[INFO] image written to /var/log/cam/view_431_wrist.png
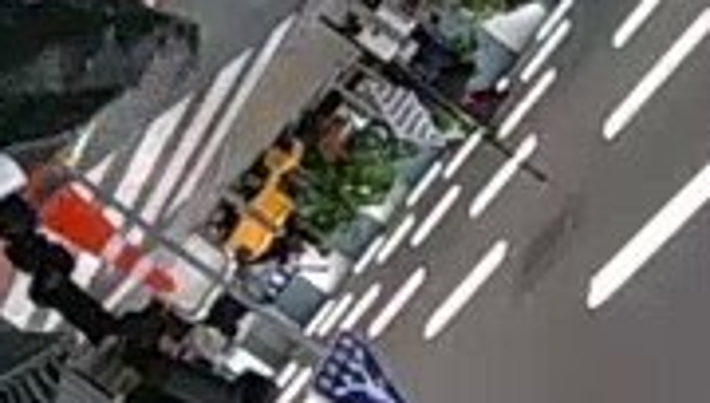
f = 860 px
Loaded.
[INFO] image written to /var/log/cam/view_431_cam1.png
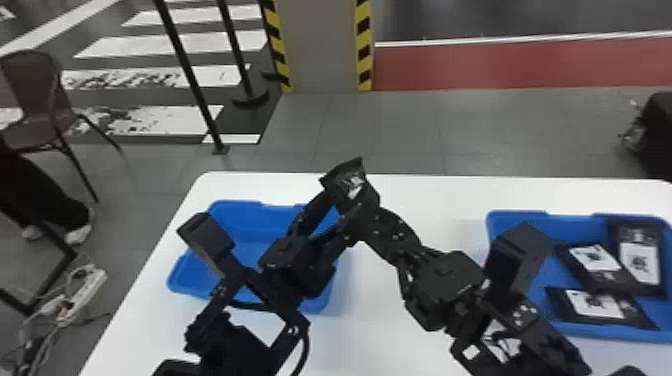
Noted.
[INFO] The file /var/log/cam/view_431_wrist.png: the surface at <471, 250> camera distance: 7.2 m
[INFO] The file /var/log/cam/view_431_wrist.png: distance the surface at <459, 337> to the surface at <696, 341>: 3.1 m
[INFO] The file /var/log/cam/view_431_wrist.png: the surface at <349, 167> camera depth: 8.1 m
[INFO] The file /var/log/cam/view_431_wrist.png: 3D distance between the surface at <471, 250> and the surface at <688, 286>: 3.4 m
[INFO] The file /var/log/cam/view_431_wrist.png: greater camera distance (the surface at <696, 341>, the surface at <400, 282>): The surface at <400, 282>
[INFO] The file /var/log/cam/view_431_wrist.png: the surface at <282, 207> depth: 8.1 m
